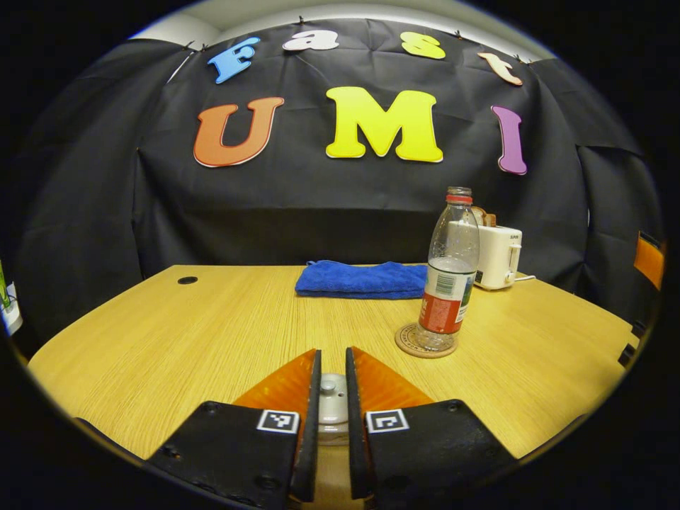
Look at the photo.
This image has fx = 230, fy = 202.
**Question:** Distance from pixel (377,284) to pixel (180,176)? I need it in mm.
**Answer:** Around 694 millimeters, point to point.

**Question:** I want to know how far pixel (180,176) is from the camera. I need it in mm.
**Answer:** Depth: 550 millimeters.

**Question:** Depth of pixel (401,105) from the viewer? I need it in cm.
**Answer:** Somewhere near 53.6 centimeters.

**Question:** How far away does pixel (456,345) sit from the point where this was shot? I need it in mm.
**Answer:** The camera is 250 millimeters from pixel (456,345).

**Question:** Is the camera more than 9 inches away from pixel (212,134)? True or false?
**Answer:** true

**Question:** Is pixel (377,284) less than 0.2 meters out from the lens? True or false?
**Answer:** false

